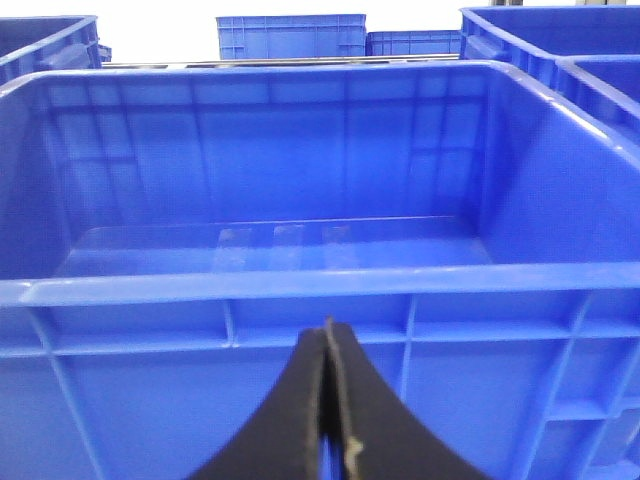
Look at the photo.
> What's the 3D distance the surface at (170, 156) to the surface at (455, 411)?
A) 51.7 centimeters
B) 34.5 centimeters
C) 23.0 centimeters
B)
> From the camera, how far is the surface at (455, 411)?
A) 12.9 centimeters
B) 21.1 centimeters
B)
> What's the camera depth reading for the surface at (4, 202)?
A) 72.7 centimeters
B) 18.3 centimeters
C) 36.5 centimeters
C)
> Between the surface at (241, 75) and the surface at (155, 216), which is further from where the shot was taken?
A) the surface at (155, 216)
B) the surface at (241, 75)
A)
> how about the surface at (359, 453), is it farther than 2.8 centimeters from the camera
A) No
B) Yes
B)
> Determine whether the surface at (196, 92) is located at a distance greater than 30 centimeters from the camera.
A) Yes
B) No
A)
